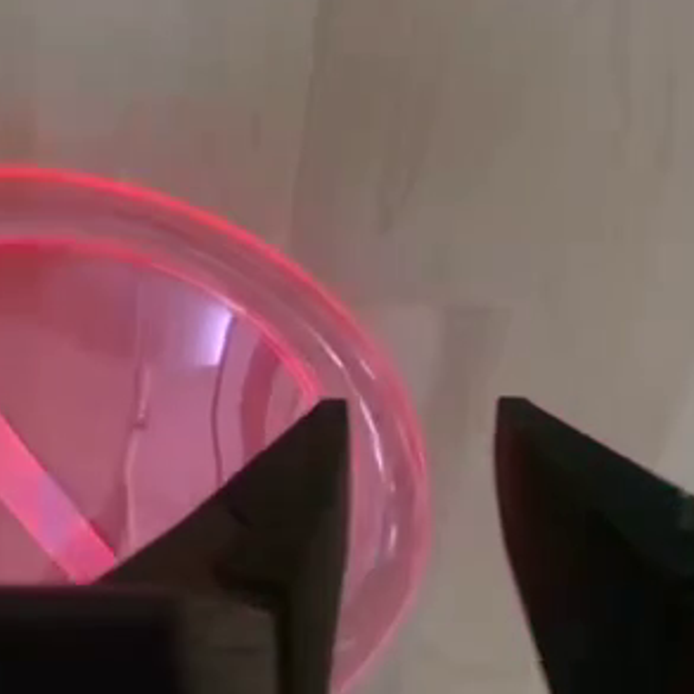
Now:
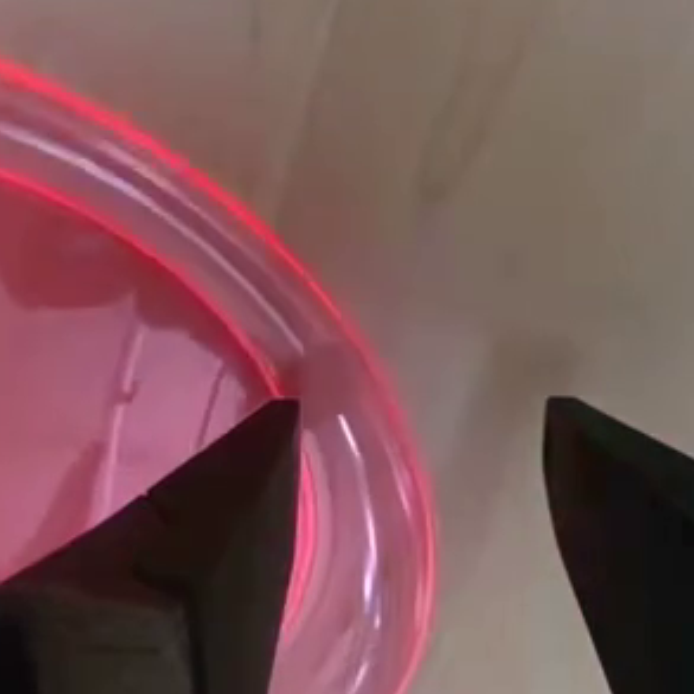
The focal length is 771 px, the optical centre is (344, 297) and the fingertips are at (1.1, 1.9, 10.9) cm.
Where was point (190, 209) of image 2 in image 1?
[237, 256]
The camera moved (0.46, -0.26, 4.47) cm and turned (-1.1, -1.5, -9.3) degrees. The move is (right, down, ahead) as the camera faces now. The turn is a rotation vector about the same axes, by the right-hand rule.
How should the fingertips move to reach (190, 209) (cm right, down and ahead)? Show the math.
Match in image 1: (237, 256)
Lens distortion: small
Corrected for the turn = (237, 256) rotated by (1.1, 1.5, 9.3) degrees = (266, 226)
Parallax in x = 266 − 190 = 76 px
Pixels from centre = 266 − 344 = -78 px
Depth = (focal length × move right − pixels from centre × move ahead) / parallax = (771 × 0.46 − (-78) × 4.47) / 76 = (354.66 − (-348.66)) / 76 = 703.32 / 76 = 9.3 cm
Right of the camera = (x − centre x) × depth / focal length = (190 − 344) × 9.3 / 771 = -1.9 cm
Down from the camera = (y − centre y) × depth / focal length = (209 − 297) × 9.3 / 771 = -1.1 cm
Offset = (right, down, depth) − fingertips = (-1.9, -1.1, 9.3) − (1.1, 1.9, 10.9) = (-3.0, -3.0, -1.6) cm
Between the fingers? no
